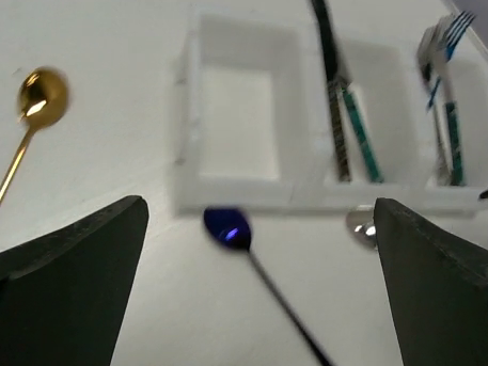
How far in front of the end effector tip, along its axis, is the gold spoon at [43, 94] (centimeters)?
Still 19.3 centimeters.
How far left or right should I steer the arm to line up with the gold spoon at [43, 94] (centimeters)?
Around 19.9 centimeters to the left.
